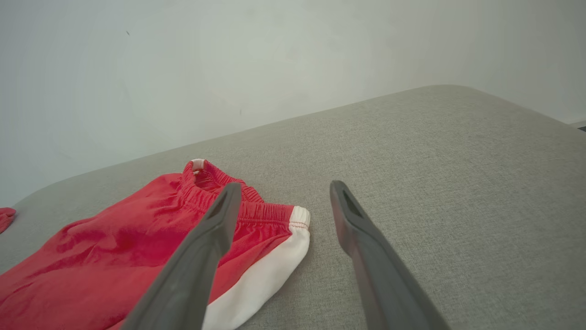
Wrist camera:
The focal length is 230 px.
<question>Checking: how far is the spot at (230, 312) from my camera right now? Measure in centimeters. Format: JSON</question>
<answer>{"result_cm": 16}</answer>
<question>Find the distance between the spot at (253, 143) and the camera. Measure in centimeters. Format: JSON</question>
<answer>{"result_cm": 38}</answer>
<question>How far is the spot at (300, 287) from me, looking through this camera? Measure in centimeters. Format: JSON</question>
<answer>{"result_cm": 17}</answer>
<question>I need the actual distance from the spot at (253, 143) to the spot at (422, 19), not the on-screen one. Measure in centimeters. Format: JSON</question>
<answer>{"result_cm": 50}</answer>
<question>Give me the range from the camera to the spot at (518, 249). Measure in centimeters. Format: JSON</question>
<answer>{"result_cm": 15}</answer>
